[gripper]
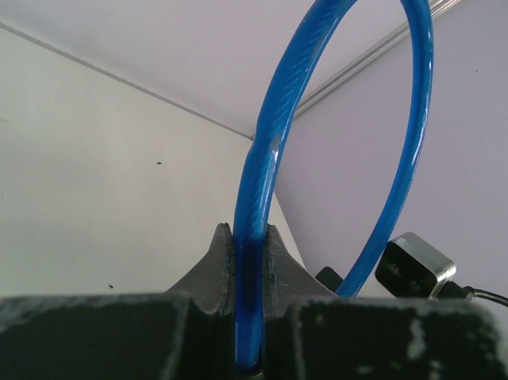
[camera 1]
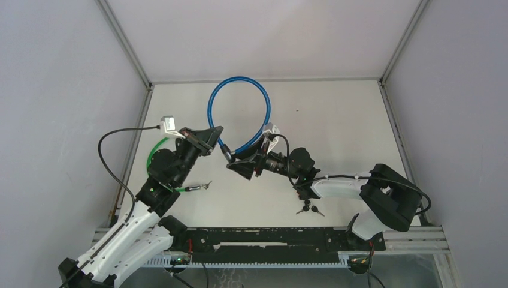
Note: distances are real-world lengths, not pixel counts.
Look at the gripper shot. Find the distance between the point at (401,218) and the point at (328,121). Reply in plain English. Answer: The Euclidean distance from the point at (401,218) to the point at (328,121) measures 32.7 centimeters.
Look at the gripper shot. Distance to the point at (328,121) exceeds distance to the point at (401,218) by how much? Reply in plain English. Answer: The extra depth of the point at (328,121) over the point at (401,218) is 14.3 centimeters.
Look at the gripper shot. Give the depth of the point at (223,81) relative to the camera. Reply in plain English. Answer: The estimated depth of the point at (223,81) from the camera is 79.9 centimeters.
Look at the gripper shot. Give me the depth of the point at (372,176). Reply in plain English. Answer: The scene depth at the point at (372,176) is 85.7 centimeters.
